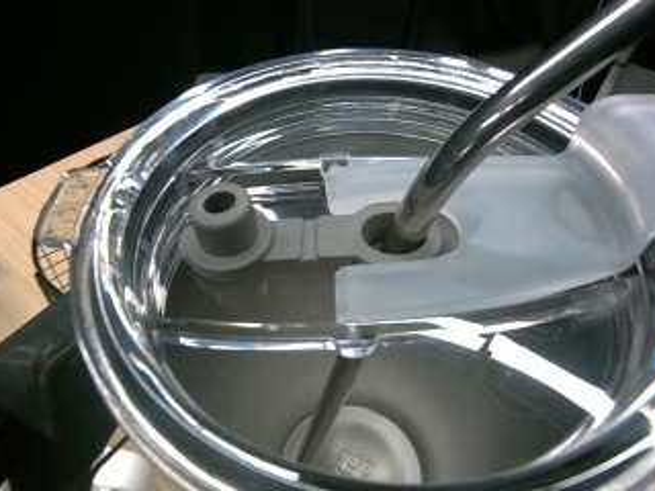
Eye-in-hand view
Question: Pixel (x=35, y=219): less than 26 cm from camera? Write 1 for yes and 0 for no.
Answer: 0

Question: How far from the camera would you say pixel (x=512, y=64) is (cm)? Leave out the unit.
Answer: 176.2

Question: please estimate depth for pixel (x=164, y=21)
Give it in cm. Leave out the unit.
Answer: 119.9

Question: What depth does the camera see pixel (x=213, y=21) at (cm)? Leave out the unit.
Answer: 132.7

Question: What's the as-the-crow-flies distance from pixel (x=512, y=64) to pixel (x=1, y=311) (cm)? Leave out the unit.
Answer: 188.1

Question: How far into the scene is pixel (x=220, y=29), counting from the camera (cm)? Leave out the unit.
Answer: 136.0

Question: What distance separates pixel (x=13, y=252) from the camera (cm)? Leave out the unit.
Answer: 44.0

